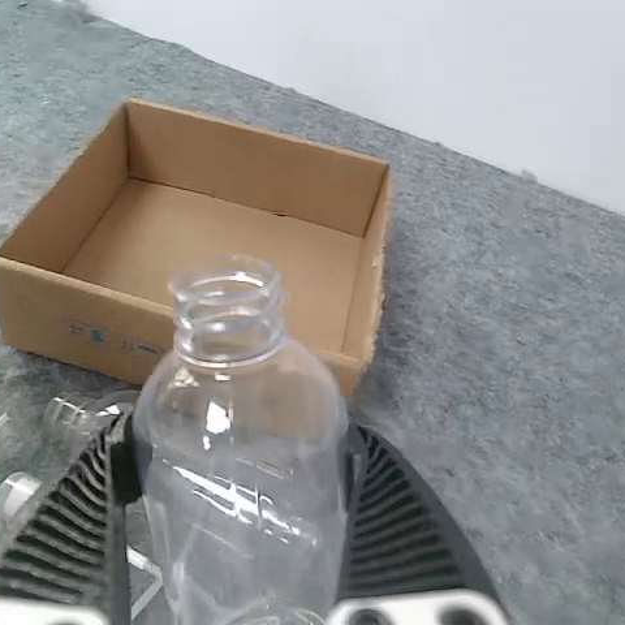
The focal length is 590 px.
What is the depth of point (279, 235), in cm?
33.8
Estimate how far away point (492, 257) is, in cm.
35.2
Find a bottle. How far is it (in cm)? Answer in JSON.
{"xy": [240, 422], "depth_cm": 11.3}
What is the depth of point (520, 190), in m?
0.404
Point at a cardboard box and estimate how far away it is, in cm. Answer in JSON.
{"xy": [173, 189], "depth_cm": 35.2}
